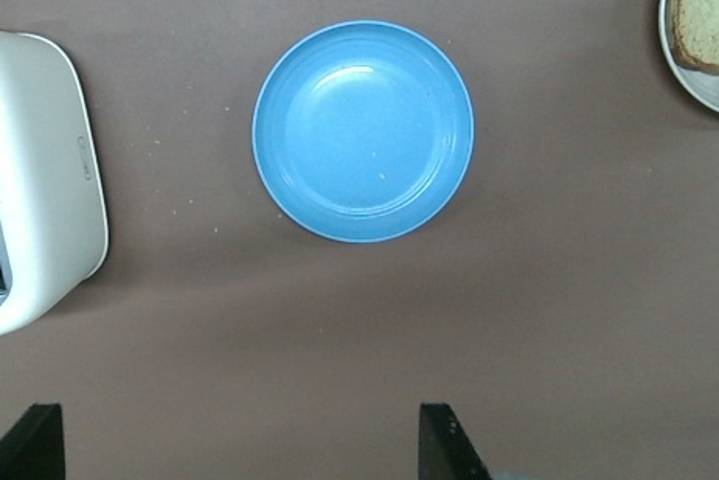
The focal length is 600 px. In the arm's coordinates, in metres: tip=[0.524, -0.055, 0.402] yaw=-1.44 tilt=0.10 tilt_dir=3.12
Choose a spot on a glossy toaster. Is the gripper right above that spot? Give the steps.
Glossy toaster: pixel (11, 143)
Spot straight below the gripper: (277, 174)
Offset right in the picture ≈ -0.176 m
Offset up in the picture ≈ 0.048 m
Picture right, in the arm's axes = (cos(yaw), sin(yaw)) = (cos(-1.44), sin(-1.44)) = (0.130, -0.991)
Picture up, in the arm's axes = (-sin(yaw), cos(yaw)) = (0.991, 0.130)
Move = offset right × picture right + offset up × picture up = -0.176 × (0.130, -0.991) + 0.048 × (0.991, 0.130) = (0.025, 0.181) m
Goal = tip + move = (0.524, -0.055) + (0.025, 0.181) = (0.549, 0.126) m
Distance to move = √(0.025² + 0.181²) = 0.183 m
Lined up (within 0.02 m)? 0.183 ≥ 0.02, so no
